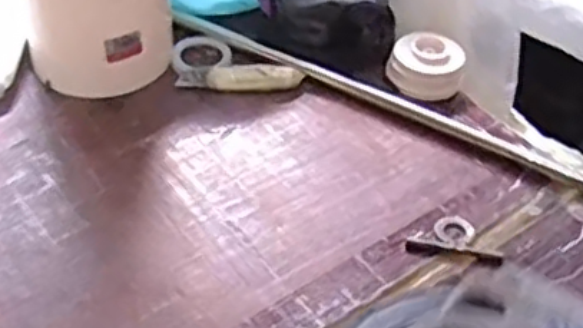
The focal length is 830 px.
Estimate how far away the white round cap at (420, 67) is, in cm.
73.2
